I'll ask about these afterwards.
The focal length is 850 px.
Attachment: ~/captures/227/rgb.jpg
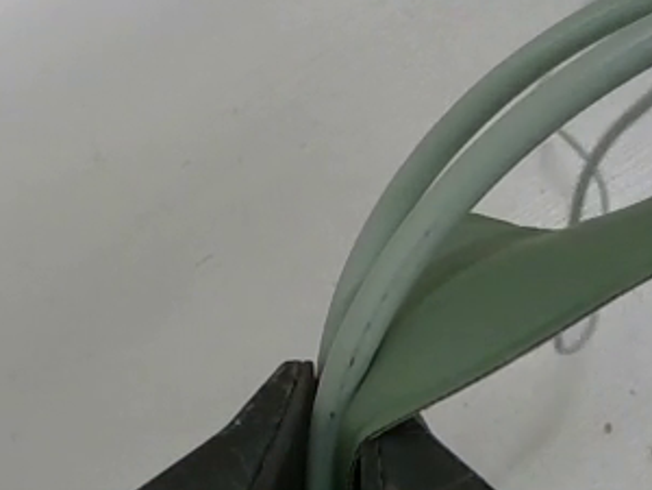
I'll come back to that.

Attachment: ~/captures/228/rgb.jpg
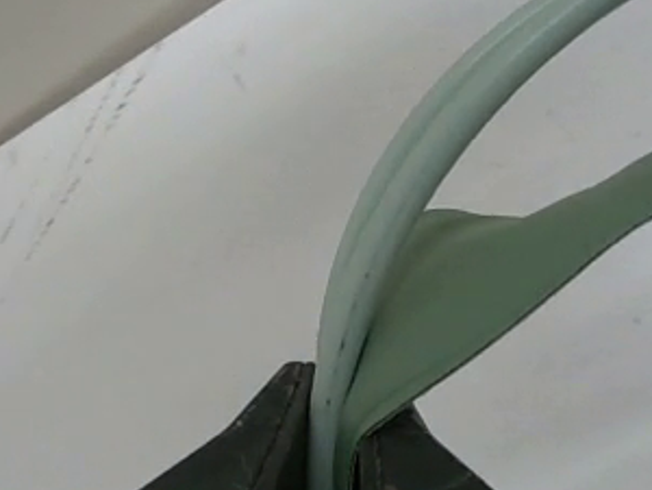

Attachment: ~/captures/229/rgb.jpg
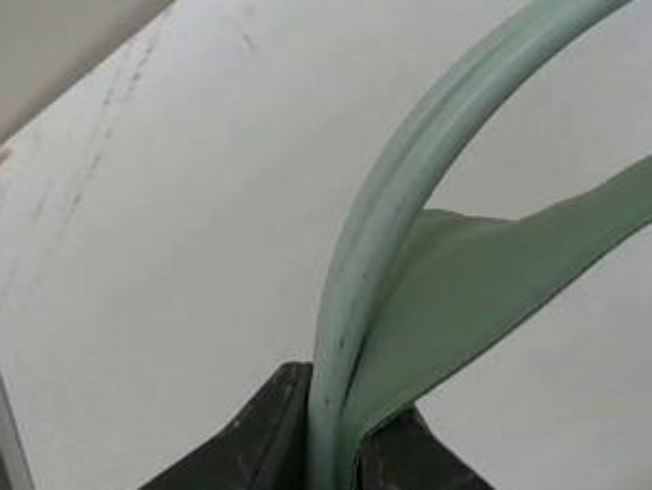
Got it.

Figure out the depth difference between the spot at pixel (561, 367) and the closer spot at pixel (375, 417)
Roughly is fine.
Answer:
33 centimetres.
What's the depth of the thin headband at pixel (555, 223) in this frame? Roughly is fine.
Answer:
Roughly 12 centimetres.
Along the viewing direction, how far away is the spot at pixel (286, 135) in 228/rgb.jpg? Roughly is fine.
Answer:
Maybe 57 centimetres.
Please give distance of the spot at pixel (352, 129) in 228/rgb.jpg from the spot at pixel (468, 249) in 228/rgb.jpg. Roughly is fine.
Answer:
I get 43 centimetres.
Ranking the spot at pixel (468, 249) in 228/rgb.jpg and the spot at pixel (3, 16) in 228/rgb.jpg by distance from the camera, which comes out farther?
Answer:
My answer is the spot at pixel (3, 16) in 228/rgb.jpg.
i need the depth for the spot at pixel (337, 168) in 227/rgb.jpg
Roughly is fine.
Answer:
About 53 centimetres from the camera.
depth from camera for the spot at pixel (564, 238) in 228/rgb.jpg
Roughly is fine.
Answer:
Depth: 12 centimetres.
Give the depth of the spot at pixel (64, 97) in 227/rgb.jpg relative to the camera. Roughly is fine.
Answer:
It's roughly 57 centimetres from the lens.
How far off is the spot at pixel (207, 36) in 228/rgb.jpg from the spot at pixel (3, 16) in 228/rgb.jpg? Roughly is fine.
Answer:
I'd say 13 centimetres.
